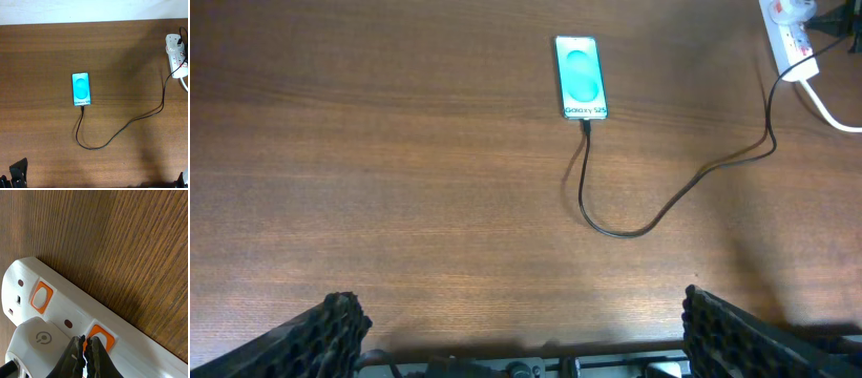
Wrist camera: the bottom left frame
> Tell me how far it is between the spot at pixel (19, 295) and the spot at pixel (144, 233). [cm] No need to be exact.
11
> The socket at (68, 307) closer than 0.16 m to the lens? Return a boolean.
True
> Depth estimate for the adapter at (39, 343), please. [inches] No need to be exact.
4
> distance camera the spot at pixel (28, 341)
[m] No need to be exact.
0.10
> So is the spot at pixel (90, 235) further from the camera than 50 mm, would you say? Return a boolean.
True
